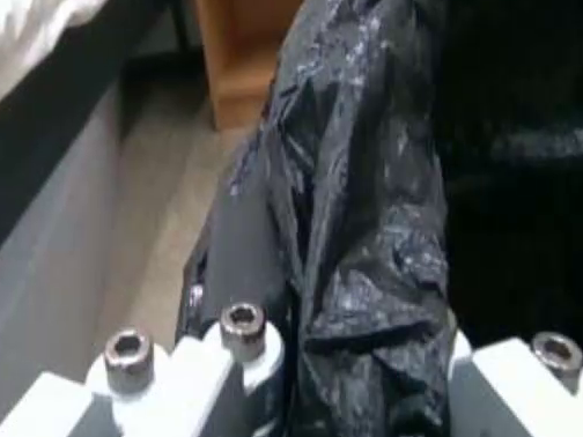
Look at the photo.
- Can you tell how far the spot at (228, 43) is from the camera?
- 47.3 inches
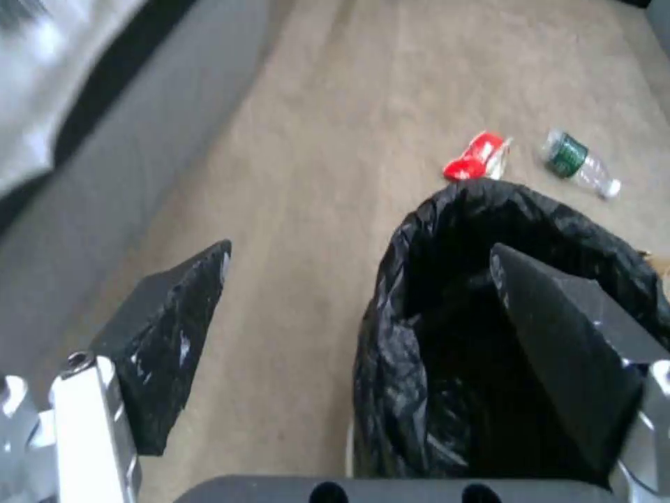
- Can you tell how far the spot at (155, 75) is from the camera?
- 16.8 inches
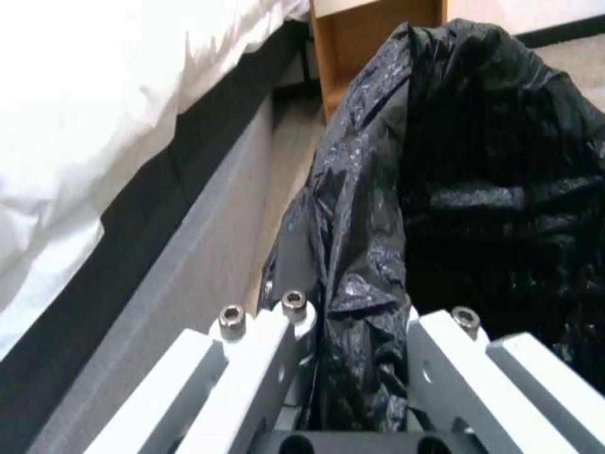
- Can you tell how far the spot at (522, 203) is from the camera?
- 6.6 inches
